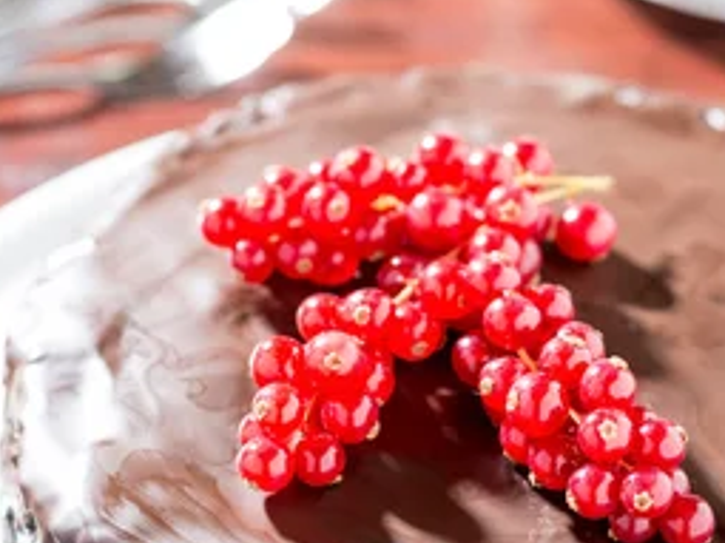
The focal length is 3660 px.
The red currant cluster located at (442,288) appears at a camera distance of 0.784 m.
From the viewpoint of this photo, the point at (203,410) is 0.784 m away.
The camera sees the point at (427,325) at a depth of 0.785 m.
